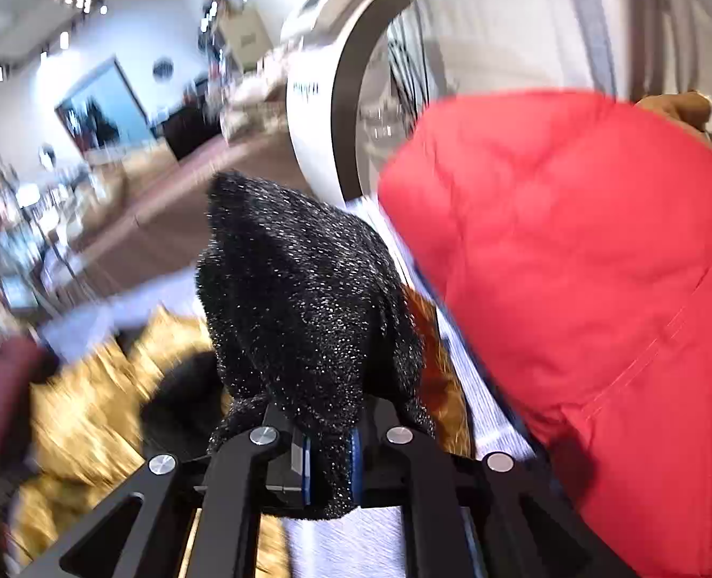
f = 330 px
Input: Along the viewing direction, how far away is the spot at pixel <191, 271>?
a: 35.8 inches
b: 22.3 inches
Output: b
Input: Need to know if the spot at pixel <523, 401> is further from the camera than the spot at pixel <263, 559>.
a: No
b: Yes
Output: a
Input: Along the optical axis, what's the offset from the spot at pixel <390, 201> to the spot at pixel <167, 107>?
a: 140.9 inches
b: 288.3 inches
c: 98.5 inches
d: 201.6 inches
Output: a
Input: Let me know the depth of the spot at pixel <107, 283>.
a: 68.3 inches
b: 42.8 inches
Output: b
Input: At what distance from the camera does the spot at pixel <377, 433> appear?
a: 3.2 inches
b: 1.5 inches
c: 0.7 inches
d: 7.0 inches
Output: a
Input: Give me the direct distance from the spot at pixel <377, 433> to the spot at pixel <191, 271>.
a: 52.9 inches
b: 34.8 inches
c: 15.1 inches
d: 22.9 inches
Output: d
